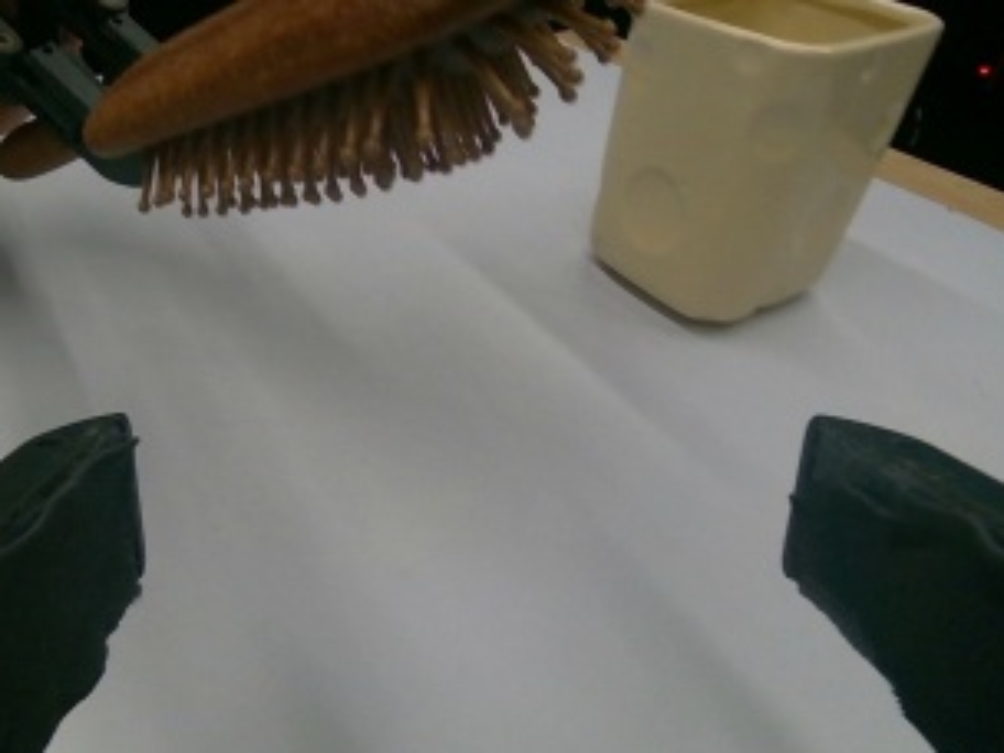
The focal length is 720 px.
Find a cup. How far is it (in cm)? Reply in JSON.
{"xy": [771, 84], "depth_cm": 22.5}
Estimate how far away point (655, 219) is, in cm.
28.2
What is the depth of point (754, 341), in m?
0.290
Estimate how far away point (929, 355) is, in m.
0.285
